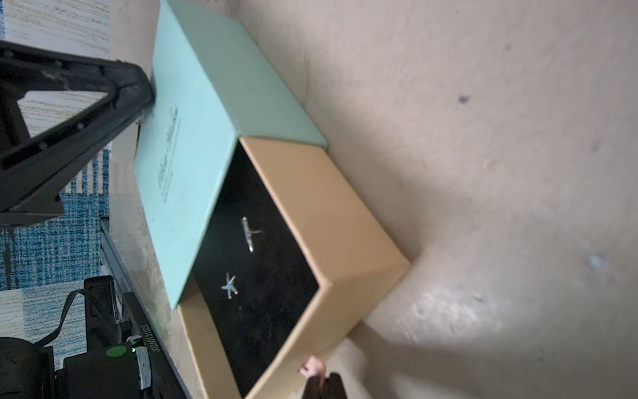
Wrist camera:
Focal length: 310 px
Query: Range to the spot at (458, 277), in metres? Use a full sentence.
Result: The range from the camera to the spot at (458, 277) is 0.077m.
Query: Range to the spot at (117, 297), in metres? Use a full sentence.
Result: The range from the camera to the spot at (117, 297) is 0.411m.
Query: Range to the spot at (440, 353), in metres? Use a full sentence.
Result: The range from the camera to the spot at (440, 353) is 0.080m.
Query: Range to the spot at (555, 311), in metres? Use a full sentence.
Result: The range from the camera to the spot at (555, 311) is 0.062m.
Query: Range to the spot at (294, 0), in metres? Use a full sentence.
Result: The range from the camera to the spot at (294, 0) is 0.125m.
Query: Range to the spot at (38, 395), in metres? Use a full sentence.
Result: The range from the camera to the spot at (38, 395) is 0.219m.
